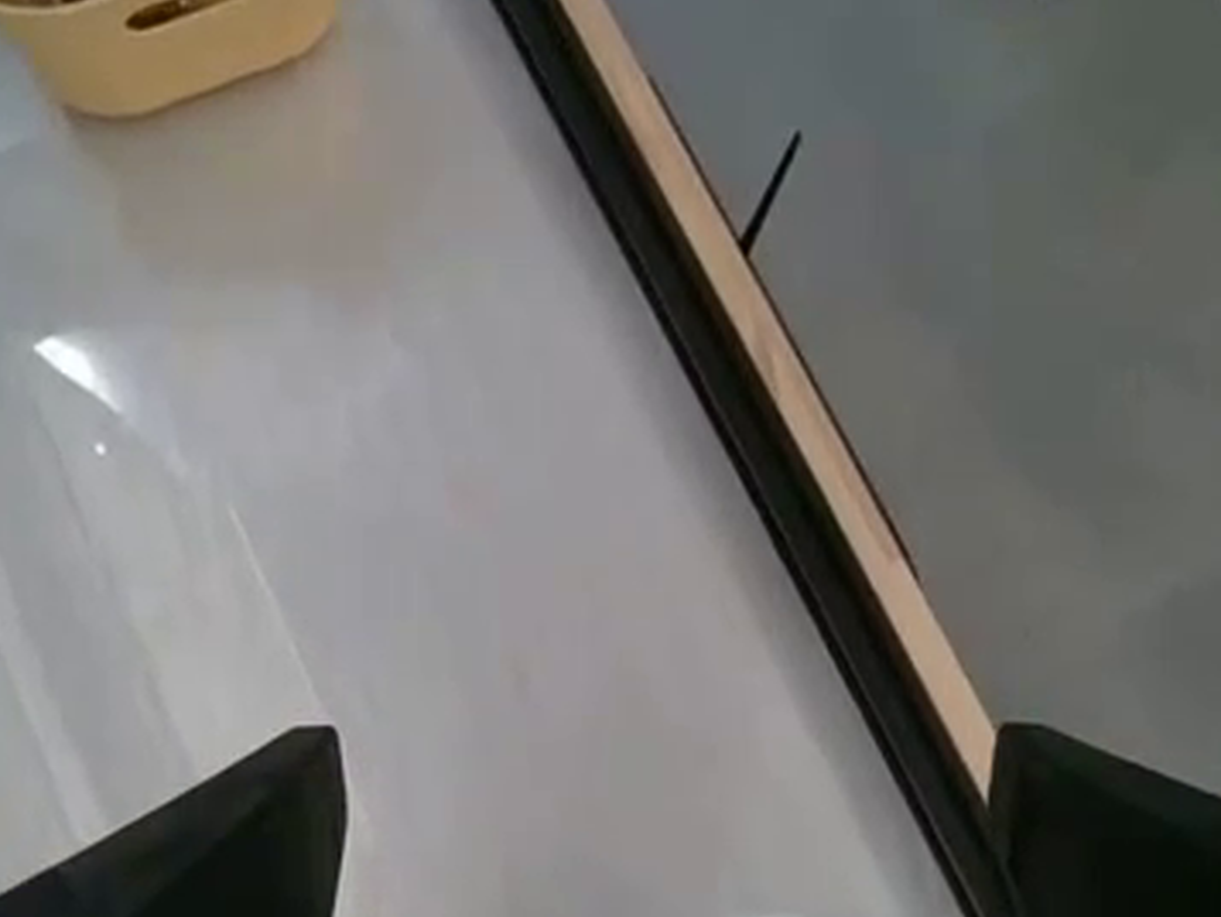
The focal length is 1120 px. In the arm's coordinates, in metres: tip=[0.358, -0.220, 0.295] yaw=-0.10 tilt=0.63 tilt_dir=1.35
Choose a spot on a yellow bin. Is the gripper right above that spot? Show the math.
Yellow bin: pixel (145, 15)
Spot straight below the gripper: (529, 849)
Offset right in the image: about -0.143 m
Offset up in the image: about 0.286 m
Image right, in the arm's axes = (cos(yaw), sin(yaw)) = (cos(-0.10), sin(-0.10)) = (0.995, -0.100)
Image up, in the arm's axes = (-sin(yaw), cos(yaw)) = (0.100, 0.995)
Move = offset right * image right + offset up * image up = -0.143 * (0.995, -0.100) + 0.286 * (0.100, 0.995) = (-0.114, 0.299) m
New position = tip + move = (0.358, -0.220) + (-0.114, 0.299) = (0.244, 0.079) m
Length of the move = sqrt((-0.114)^2 + 0.299^2) = 0.320 m
Lined up (within 0.02 m)? 0.320 >= 0.02, so no
